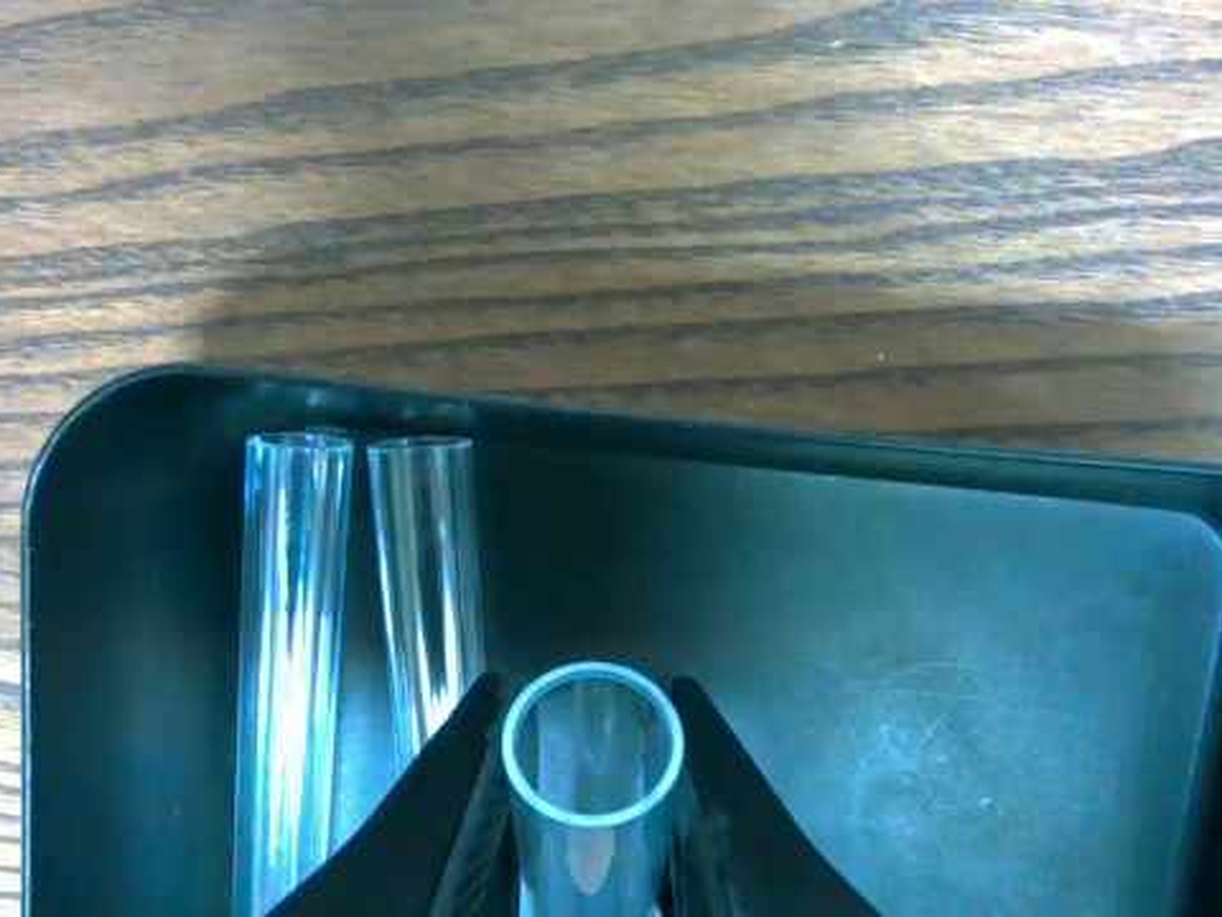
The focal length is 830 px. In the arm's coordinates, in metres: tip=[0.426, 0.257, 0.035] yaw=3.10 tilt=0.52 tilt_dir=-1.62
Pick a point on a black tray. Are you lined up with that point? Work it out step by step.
Black tray: at (1045, 658)
Spot straight below the gripper: (595, 714)
Error right in the picture ~ 0.071 m
Error up in the picture ~ -0.006 m, ignoring height (the point only appears above the landing spot because of the viewpoint)
Picture right, in the arm's axes = (cos(yaw), sin(yaw)) = (cos(3.10), sin(3.10)) = (-0.999, 0.042)
Picture up, in the arm's axes = (-sin(yaw), cos(yaw)) = (-0.042, -0.999)
Move = error right * picture right + error up * picture up = 0.071 * (-0.999, 0.042) + (-0.006) * (-0.042, -0.999) = (-0.071, 0.009) m
Goal = tip + move = (0.426, 0.257) + (-0.071, 0.009) = (0.355, 0.266) m
Distance to move = sqrt((-0.071)**2 + 0.009**2) = 0.072 m
Lined up (within 0.02 m)? 0.072 >= 0.02, so no
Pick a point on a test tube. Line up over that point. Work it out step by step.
Test tube: at (299, 462)
Spot straight below the gripper: (595, 714)
Error right in the picture ~ -0.047 m
Error up in the picture ~ 0.027 m
Picture right, in the arm's axes = (cos(yaw), sin(yaw)) = (cos(3.10), sin(3.10)) = (-0.999, 0.042)
Picture up, in the arm's axes = (-sin(yaw), cos(yaw)) = (-0.042, -0.999)
Move = error right * picture right + error up * picture up = -0.047 * (-0.999, 0.042) + 0.027 * (-0.042, -0.999) = (0.046, -0.029) m
Goal = tip + move = (0.426, 0.257) + (0.046, -0.029) = (0.472, 0.228) m
Distance to move = sqrt(0.046**2 + (-0.029)**2) = 0.054 m
Lined up already (within 0.02 m)? 0.054 >= 0.02, so no
